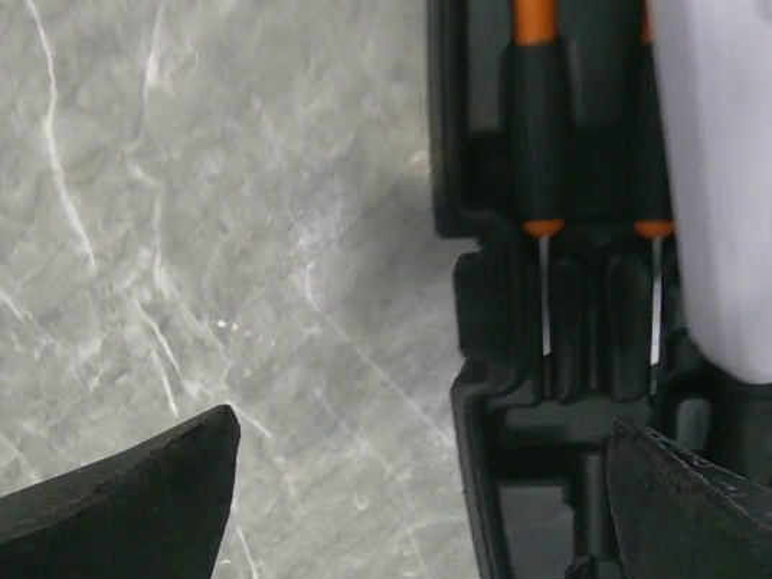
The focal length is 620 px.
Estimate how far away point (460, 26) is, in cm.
14.7
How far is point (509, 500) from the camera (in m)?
0.191
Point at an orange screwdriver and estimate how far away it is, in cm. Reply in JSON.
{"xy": [536, 78], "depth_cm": 14.7}
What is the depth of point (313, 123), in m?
0.181
